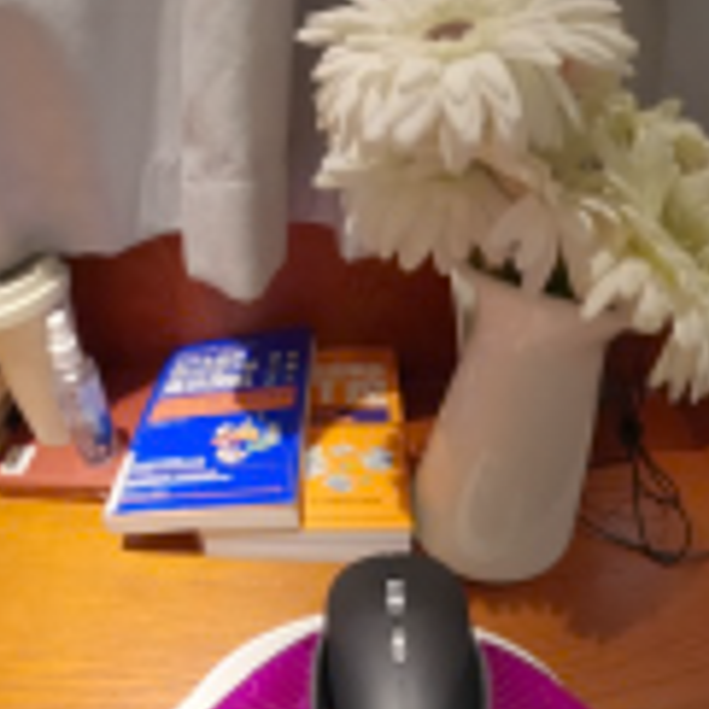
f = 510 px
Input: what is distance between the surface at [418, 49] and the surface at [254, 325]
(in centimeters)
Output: About 36.8 centimeters
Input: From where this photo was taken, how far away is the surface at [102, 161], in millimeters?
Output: About 333 millimeters
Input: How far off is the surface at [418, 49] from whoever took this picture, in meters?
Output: About 0.148 meters
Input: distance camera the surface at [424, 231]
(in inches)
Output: About 8.0 inches
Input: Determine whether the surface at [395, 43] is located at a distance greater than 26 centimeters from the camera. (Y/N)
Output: N
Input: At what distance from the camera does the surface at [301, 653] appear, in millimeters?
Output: About 125 millimeters
